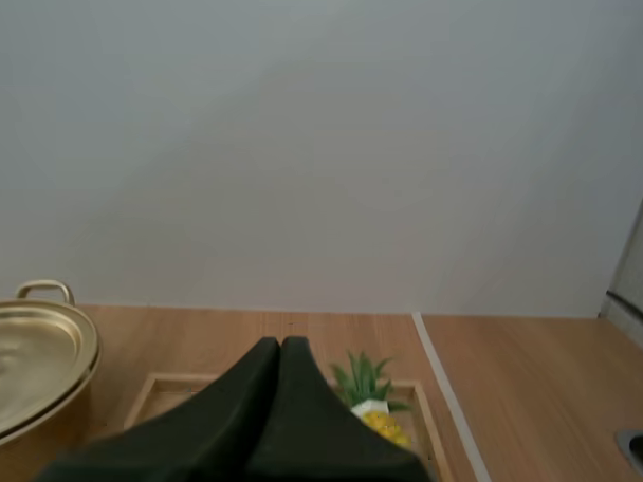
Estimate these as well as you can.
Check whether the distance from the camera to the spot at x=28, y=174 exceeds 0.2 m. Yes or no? yes
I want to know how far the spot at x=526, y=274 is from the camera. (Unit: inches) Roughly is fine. 21 in from the camera.
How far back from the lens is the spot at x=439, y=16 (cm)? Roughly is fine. Close to 40 cm.
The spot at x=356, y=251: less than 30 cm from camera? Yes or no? no
